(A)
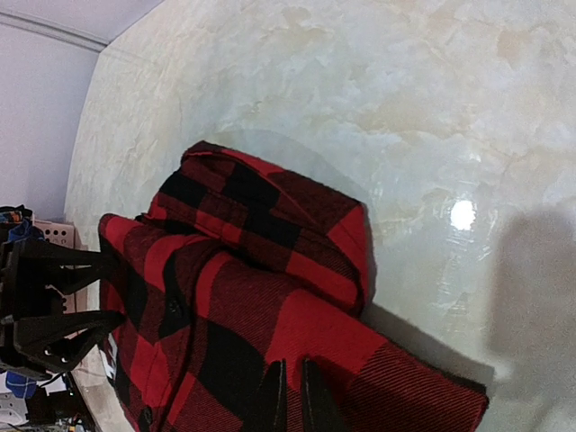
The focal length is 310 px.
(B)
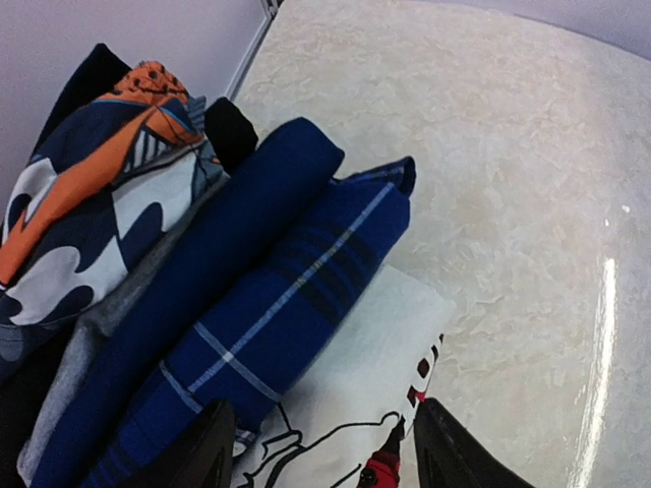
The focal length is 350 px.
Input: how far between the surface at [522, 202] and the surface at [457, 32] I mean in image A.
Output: 0.081 m.
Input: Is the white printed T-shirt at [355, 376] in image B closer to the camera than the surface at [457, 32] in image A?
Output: No.
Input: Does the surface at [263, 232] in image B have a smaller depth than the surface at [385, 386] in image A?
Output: No.
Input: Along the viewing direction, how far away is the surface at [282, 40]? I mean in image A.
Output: 0.177 m.
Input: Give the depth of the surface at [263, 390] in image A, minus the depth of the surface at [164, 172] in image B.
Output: -0.071 m.
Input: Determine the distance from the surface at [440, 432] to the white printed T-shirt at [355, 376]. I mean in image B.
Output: 0.081 m.
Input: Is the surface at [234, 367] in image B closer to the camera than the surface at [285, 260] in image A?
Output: Yes.
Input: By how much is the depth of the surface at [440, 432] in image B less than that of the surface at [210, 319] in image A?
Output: 0.067 m.
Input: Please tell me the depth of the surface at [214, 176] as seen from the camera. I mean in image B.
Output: 0.148 m.
